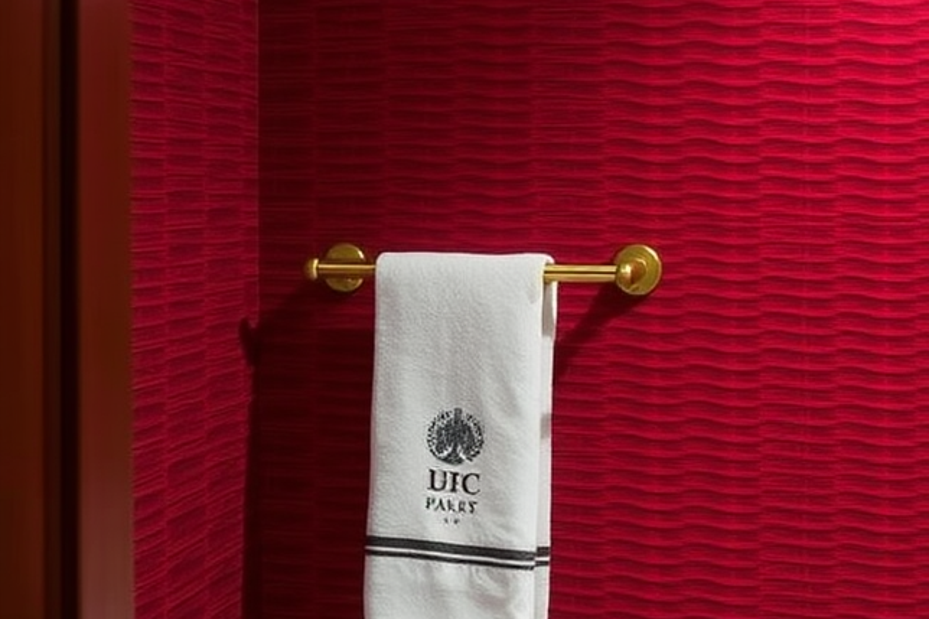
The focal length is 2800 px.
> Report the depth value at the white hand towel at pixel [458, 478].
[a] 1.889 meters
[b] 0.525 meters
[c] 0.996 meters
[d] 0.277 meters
a
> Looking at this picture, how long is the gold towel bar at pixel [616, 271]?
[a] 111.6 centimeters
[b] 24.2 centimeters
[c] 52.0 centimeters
b
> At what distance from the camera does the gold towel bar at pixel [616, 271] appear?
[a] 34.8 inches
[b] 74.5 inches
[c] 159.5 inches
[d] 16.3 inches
b
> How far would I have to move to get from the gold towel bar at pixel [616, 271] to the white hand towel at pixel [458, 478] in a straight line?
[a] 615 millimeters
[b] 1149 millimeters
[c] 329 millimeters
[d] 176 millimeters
d
